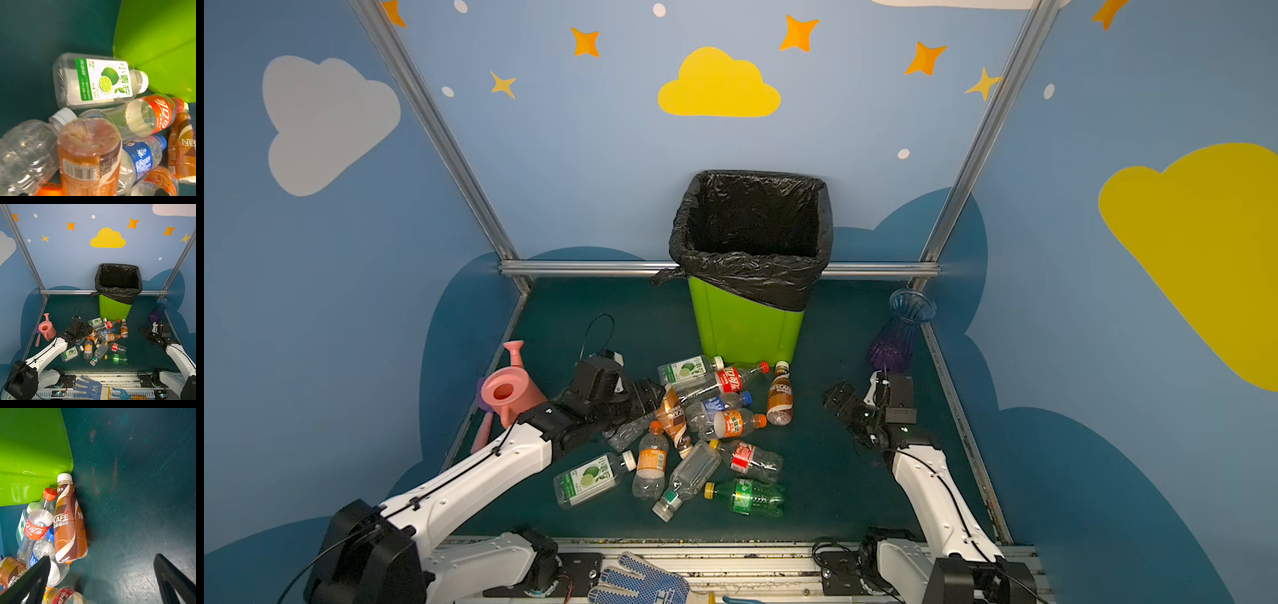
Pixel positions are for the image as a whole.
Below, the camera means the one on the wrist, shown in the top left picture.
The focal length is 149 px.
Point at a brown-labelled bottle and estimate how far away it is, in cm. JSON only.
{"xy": [88, 164], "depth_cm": 11.1}
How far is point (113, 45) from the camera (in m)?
0.27
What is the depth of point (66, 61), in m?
0.18
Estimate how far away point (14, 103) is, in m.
0.18
